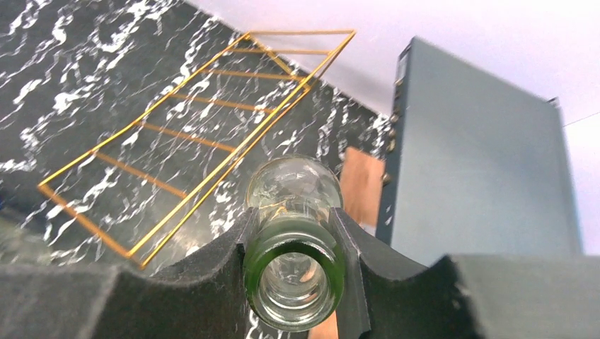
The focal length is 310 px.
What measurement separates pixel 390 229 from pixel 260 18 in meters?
0.56

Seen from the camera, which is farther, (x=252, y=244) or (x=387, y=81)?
(x=387, y=81)

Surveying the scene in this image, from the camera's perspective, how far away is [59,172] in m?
0.49

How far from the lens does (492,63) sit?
1.990 feet

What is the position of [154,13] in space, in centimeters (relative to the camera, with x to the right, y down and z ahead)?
(-31.3, -34.2, 65.1)

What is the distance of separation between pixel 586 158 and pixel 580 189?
2.64 inches

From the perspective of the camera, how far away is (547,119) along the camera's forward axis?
48.9 centimetres

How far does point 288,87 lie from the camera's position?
0.72 meters

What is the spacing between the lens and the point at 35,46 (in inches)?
21.17

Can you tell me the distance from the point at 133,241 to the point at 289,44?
526mm

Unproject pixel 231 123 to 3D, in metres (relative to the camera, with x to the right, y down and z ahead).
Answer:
(-0.142, -0.101, 0.634)

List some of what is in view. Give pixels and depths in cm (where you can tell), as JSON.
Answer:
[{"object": "wine bottle", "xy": [291, 187]}, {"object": "wine rack", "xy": [205, 135], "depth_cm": 60.4}]

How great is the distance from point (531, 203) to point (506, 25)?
0.34 meters

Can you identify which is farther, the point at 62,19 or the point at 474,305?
the point at 62,19

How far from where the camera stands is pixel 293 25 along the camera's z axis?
0.67 meters

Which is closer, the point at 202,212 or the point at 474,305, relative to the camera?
the point at 474,305

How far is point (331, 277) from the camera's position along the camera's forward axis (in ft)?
0.35

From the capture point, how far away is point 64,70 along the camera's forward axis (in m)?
0.54
